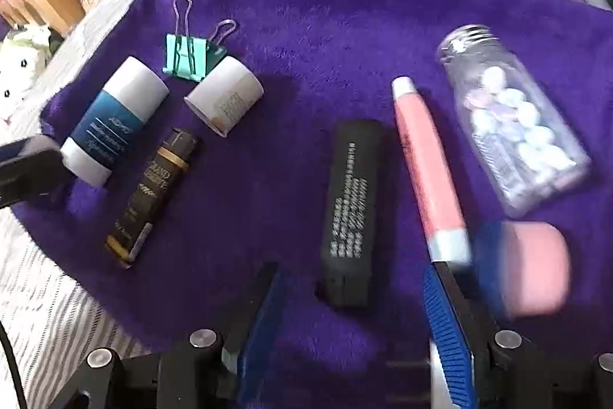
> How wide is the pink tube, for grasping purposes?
0.6 in
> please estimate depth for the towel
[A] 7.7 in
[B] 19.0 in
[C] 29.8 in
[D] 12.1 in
A
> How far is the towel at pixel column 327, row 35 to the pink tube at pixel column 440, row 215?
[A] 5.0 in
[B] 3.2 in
A
